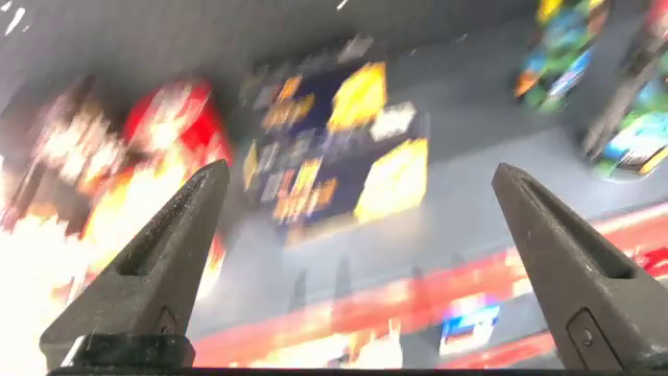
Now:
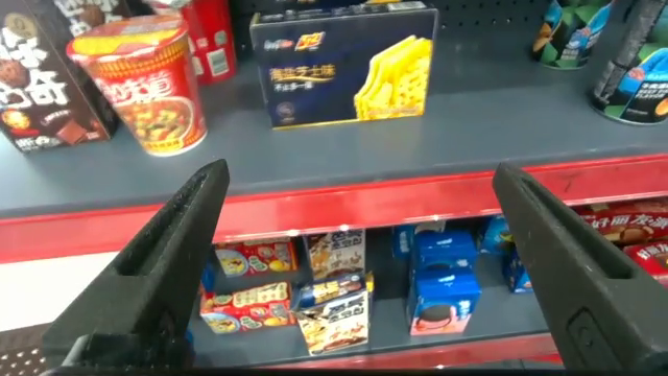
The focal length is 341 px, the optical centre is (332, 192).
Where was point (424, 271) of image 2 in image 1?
hidden
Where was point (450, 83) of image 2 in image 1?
[443, 145]
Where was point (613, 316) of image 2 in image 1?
on the gripper
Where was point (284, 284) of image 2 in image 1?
hidden
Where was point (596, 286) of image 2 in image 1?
on the gripper
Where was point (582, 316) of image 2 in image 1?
on the gripper
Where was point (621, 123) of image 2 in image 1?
[611, 179]
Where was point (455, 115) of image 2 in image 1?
[454, 191]
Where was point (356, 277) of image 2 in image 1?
hidden
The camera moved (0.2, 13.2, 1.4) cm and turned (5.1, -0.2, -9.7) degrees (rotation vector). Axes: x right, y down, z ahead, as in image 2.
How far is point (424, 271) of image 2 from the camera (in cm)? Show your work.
In image 1: hidden, so can't triangulate
Depth by eye ≈ 55.8 cm
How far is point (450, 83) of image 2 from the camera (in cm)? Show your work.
In image 1: (443, 145)
Lens distortion: small
Corrected for the turn = (443, 145) rotated by (-5.1, 0.2, 9.7) degrees = (447, 195)
Parallax in y = 195 − 83 = 112 px
Pixels from centre = 195 − 192 = 3 px
Depth = (focal length × move down − pixels from centre × move ahead) / parallax = (341 × 13.2 − 3 × 1.4) / 112 = (4501.2 − 4.2) / 112 = 4497 / 112 = 40.2 cm
